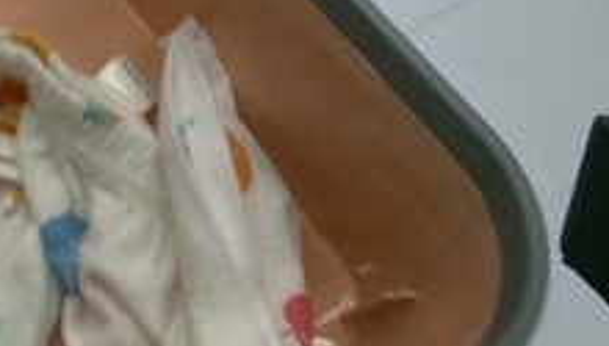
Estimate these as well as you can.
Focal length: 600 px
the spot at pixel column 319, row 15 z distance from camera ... 161 millimeters.
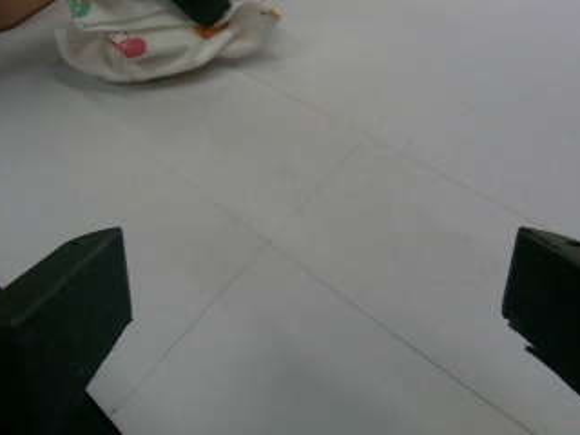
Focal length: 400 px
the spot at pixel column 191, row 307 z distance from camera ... 194 millimeters.
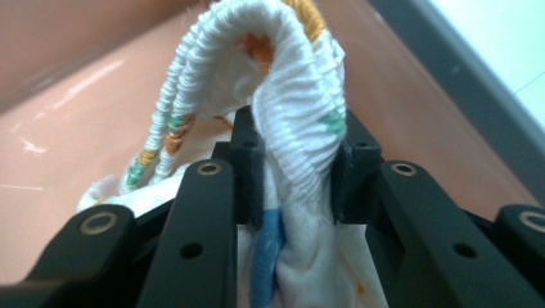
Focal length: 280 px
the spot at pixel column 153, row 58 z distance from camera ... 152 millimeters.
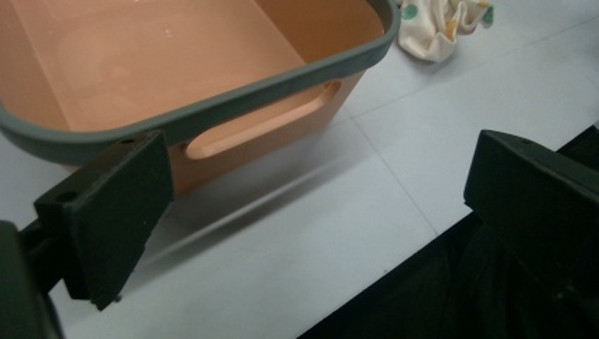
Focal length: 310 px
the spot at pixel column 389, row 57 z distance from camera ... 287 millimeters.
